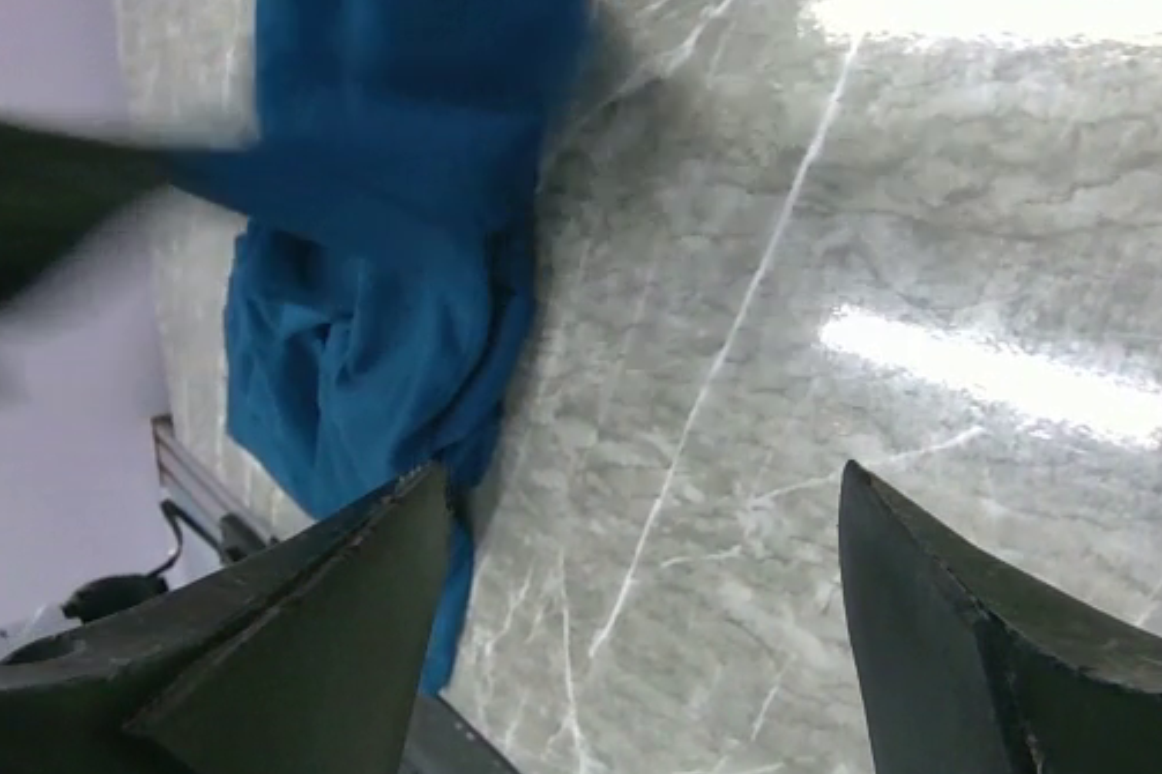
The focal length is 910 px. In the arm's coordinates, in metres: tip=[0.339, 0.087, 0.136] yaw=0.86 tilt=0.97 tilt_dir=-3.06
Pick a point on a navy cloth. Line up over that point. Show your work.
Navy cloth: at (414, 54)
Spot straight below the gripper: (1009, 361)
Gap right in the picture: about -0.173 m
Gap up in the picture: about 0.082 m
Picture right, in the arm's axes = (cos(yaw), sin(yaw)) = (cos(0.86), sin(0.86)) = (0.652, 0.758)
Picture up, in the arm's axes = (-sin(yaw), cos(yaw)) = (-0.758, 0.652)
Move = gap right * picture right + gap up * picture up = -0.173 * (0.652, 0.758) + 0.082 * (-0.758, 0.652) = (-0.175, -0.078) m
New position = tip + move = (0.339, 0.087) + (-0.175, -0.078) = (0.164, 0.009) m
Distance to move = sqrt((-0.175)^2 + (-0.078)^2) = 0.192 m
Lined up to begin with (within 0.02 m)? 0.192 >= 0.02, so no
